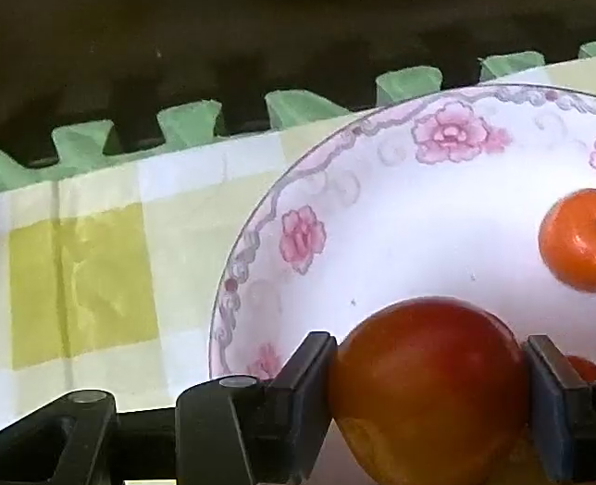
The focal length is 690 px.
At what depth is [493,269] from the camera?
0.722 ft

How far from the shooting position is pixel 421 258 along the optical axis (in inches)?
8.81

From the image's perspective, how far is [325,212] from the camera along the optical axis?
22.2 cm

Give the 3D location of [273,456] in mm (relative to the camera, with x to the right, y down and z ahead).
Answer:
(-5, 35, 110)

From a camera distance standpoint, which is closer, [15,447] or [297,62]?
[15,447]

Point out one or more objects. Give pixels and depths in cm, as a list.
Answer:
- red-and-yellow fruit (429, 395): 12.5 cm

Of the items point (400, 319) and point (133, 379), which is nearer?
point (400, 319)

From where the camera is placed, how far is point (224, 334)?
18.8 cm

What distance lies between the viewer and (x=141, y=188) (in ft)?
0.86

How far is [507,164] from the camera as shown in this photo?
0.23 meters

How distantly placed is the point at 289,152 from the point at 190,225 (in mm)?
48

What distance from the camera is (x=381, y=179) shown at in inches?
9.05

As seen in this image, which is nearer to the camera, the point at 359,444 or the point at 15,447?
the point at 15,447

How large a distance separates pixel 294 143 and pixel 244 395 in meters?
0.17

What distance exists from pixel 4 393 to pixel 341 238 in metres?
0.13

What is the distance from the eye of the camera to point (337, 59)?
28.0 centimetres

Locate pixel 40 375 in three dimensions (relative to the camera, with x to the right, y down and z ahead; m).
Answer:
(-0.089, 0.045, 0.222)
